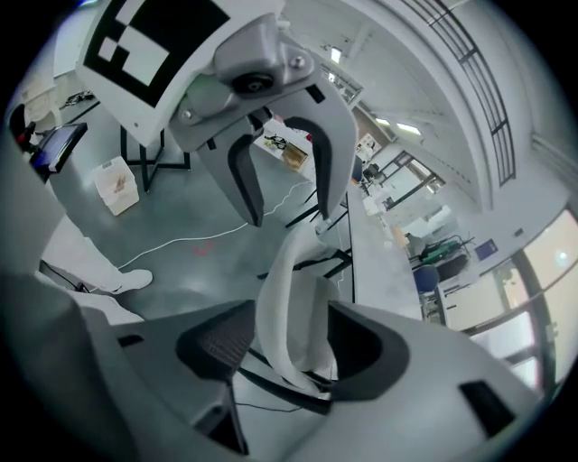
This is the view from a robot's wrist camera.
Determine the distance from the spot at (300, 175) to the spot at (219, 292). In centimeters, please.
196.8 centimeters.
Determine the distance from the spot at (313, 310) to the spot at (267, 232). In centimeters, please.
79.7 centimeters.
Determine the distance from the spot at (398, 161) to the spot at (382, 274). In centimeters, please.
674.0 centimeters.
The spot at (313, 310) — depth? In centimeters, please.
54.6 centimeters.
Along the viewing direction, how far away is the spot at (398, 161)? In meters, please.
4.543 meters.
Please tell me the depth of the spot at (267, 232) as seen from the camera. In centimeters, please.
119.3 centimeters.
